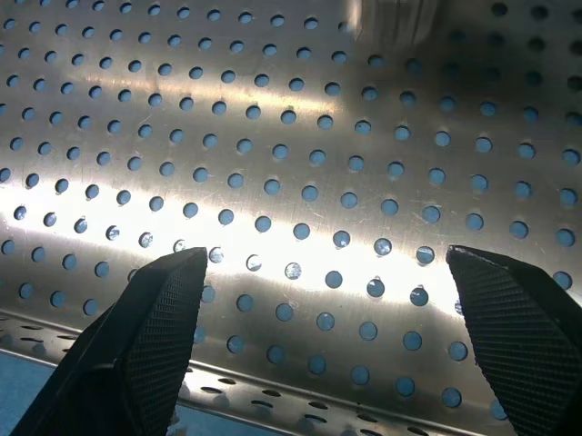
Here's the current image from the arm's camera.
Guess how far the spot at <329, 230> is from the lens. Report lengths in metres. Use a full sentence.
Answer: The spot at <329, 230> sits 0.144 metres from the camera.
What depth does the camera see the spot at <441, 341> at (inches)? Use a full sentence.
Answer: In camera coordinates, the spot at <441, 341> has a depth of 5.1 inches.
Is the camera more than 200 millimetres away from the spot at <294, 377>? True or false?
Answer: False
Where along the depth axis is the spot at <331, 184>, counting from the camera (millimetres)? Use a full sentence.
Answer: From the lens, the spot at <331, 184> is about 149 millimetres away.
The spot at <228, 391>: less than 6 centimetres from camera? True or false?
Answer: False
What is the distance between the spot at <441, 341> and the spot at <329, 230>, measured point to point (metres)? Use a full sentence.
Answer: The straight-line distance between the spot at <441, 341> and the spot at <329, 230> is 0.058 metres.
